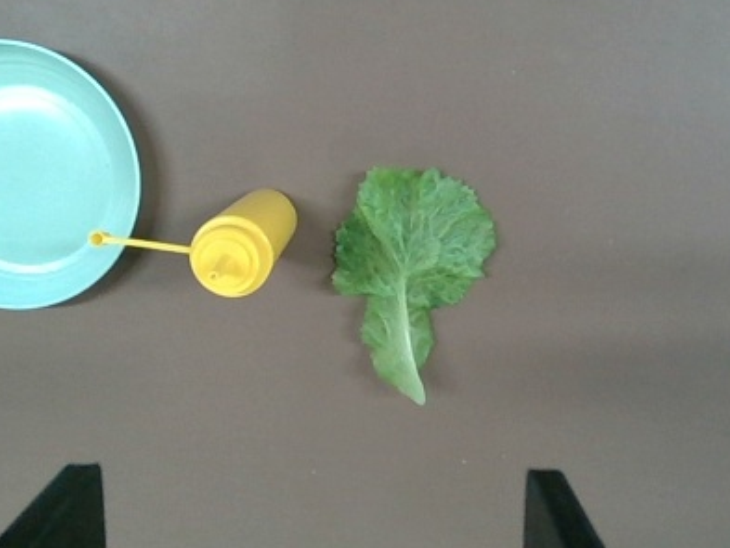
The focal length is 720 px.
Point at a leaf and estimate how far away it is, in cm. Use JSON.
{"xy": [415, 240], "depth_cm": 53.0}
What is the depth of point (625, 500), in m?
0.579
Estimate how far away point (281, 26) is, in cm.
52.5
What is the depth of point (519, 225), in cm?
54.5
